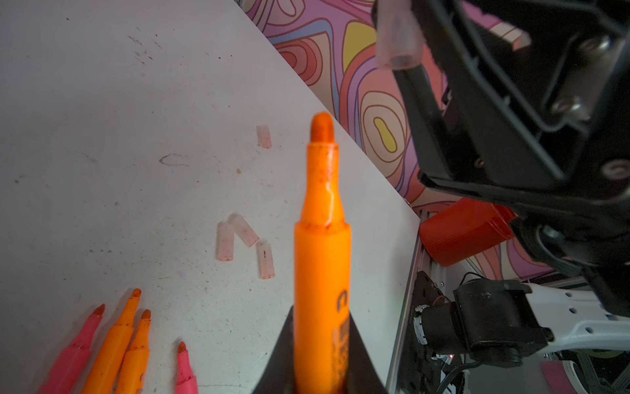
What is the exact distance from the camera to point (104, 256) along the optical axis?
0.186m

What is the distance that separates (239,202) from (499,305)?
341 millimetres

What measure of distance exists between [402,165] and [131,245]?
553 millimetres

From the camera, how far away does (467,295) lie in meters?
0.290

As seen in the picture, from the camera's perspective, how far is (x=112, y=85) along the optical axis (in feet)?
0.853

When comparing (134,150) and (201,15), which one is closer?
(134,150)

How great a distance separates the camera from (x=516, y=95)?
69mm

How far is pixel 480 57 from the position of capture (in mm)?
68

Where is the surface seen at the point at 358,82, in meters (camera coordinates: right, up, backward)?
(0.101, 0.254, -0.538)

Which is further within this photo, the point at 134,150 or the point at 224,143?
the point at 224,143

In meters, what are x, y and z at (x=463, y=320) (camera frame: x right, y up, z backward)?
(0.188, -0.153, -0.284)

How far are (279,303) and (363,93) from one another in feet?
1.574

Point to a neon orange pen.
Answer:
(322, 255)

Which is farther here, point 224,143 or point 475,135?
point 224,143

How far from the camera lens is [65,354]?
14.5 centimetres

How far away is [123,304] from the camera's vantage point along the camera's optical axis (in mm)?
179

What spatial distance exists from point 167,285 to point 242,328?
0.263 feet

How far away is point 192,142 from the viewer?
285mm
